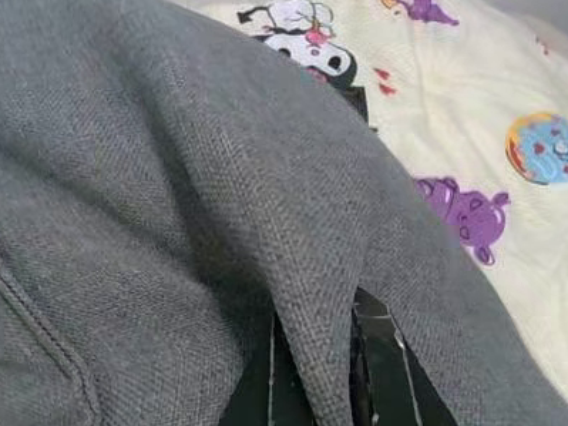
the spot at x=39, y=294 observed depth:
119 millimetres
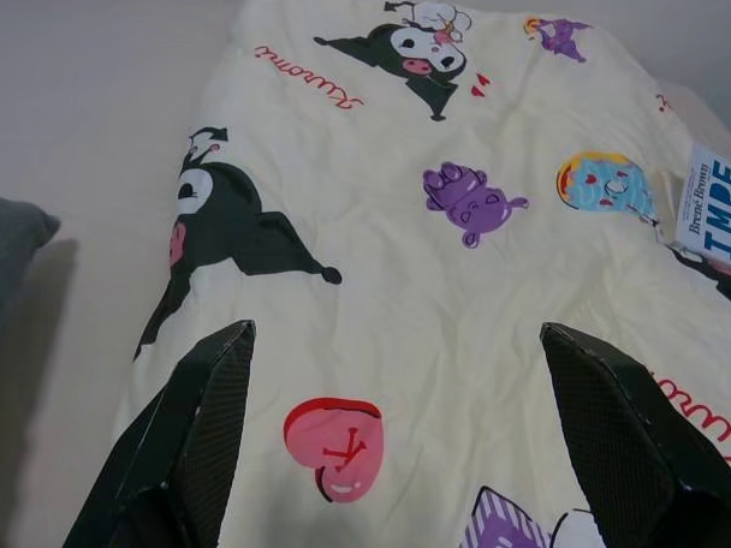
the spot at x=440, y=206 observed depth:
534 millimetres
